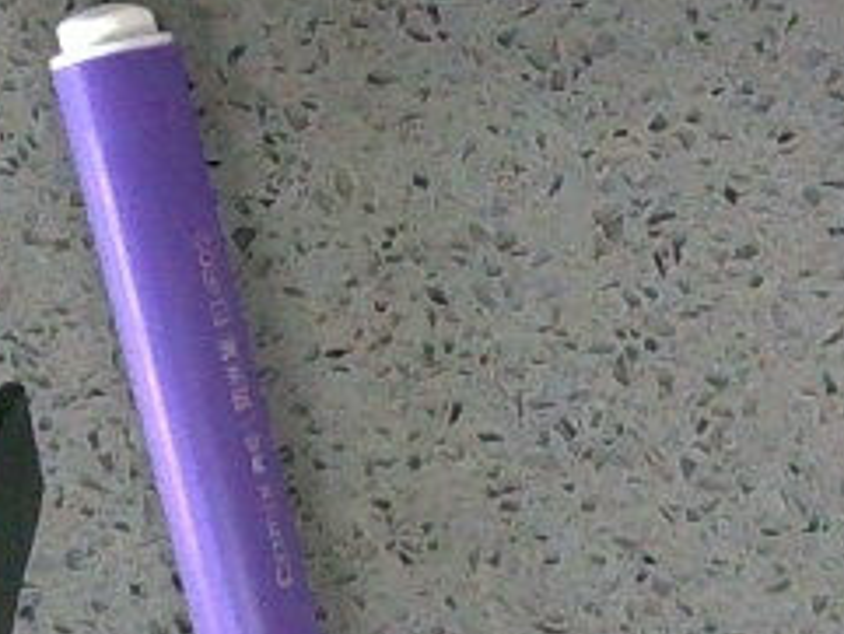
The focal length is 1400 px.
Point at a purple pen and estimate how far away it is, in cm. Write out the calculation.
Position in the image: (120, 78)
Edge pixels: (167, 508), (282, 479)
Span in the image = √((282 - 167)² + (508 - 479)²) = 119 px
True span ≈ 1.4 cm
Depth = focal length × true span / span in the image = 1400 × 1.4 / 119 = 16.5 cm
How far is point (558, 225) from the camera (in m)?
0.177
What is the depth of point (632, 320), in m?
0.177
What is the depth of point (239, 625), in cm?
17.1
